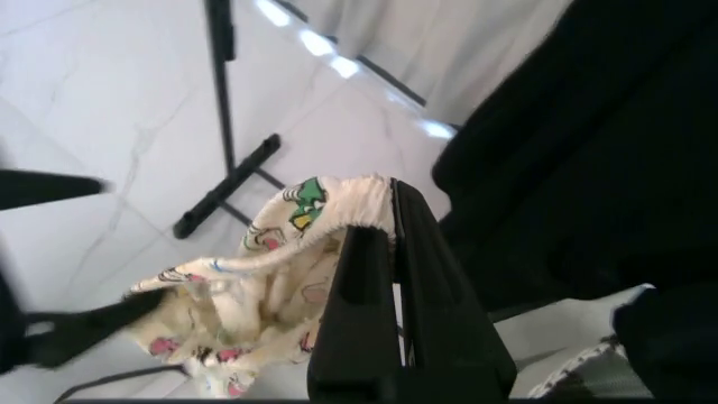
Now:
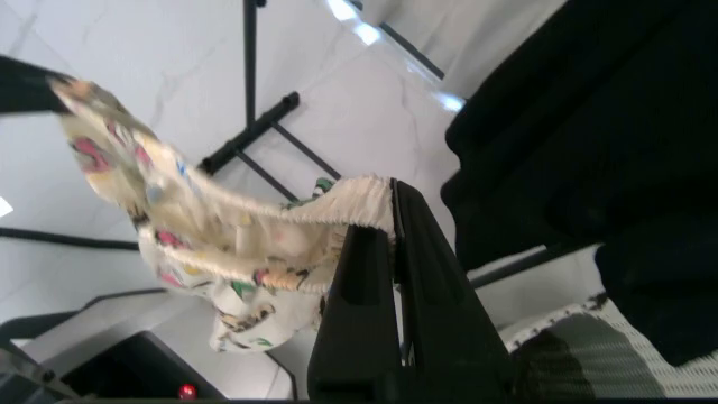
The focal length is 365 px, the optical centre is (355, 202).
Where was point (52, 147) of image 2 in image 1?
[21, 216]
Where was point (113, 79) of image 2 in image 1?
[86, 137]
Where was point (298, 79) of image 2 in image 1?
[278, 119]
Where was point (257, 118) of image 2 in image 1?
[237, 165]
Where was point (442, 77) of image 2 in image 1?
[424, 105]
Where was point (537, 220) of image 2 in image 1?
[541, 272]
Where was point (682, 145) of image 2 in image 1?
[698, 206]
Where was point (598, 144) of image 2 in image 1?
[599, 195]
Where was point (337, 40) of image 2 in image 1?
[314, 76]
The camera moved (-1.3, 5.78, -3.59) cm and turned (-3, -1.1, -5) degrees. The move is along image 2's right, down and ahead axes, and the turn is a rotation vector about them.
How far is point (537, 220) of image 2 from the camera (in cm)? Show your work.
In image 1: (541, 272)
Lens distortion: small
Without the rotation = (541, 272) rotated by (3, 1.1, 5) degrees = (542, 269)
Shift in y = 269 - 220 = 49 px
Pixels from centre = 269 - 202 = 67 px
Depth = (focal length * move down - pixels from centre * move ahead) / shift = (365 * 5.78 - 67 * (-3.59)) / 49 = (2109.7 - (-240.53)) / 49 = 2350.23 / 49 = 48.0 cm
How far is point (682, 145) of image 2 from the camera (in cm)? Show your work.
In image 1: (698, 206)
Lens distortion: too large to triangulate
Depth ≈ 29.1 cm
